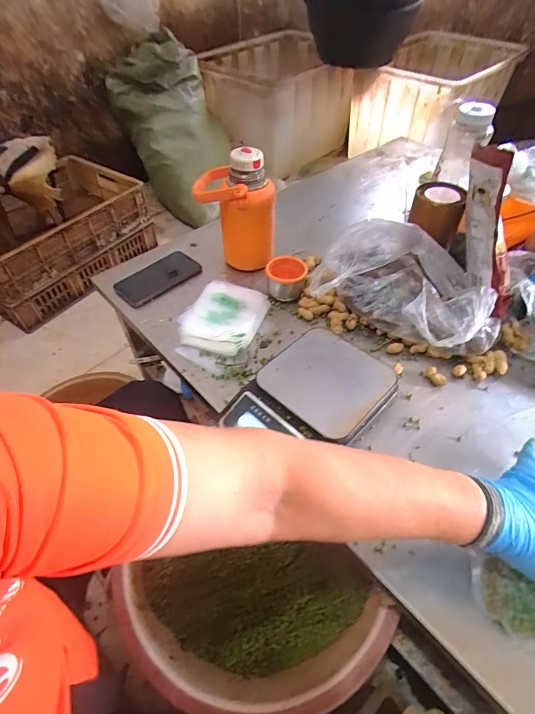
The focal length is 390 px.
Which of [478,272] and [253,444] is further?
[478,272]

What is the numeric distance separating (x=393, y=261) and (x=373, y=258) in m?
0.033

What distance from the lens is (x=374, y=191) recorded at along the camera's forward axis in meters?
0.981

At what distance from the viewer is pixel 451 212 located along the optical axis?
0.659 m

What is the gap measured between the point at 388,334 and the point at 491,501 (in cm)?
34.0

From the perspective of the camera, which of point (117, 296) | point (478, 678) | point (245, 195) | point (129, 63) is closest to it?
point (478, 678)

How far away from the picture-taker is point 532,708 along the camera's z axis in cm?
33.6

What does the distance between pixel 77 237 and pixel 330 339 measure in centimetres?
117.8

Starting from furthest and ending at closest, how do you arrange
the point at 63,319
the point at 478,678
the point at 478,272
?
the point at 63,319 → the point at 478,272 → the point at 478,678

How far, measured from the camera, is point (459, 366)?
0.580 m

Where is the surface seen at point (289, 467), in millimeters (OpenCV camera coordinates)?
(16, 77, 269)

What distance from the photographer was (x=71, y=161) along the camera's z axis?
166.4 cm

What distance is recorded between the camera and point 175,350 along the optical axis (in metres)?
0.612

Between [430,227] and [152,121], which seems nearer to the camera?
[430,227]

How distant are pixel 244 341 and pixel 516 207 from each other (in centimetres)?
63.1

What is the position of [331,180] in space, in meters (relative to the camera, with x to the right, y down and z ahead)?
(0.176, -0.482, 1.054)

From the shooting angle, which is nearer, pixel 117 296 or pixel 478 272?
pixel 478 272

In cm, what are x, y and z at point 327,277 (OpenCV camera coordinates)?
(9.8, -13.1, 63.0)

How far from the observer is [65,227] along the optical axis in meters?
1.299

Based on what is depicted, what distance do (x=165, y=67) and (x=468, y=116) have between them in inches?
54.80

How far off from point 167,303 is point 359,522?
1.751ft

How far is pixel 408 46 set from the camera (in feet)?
6.694

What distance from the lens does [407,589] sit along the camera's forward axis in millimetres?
396
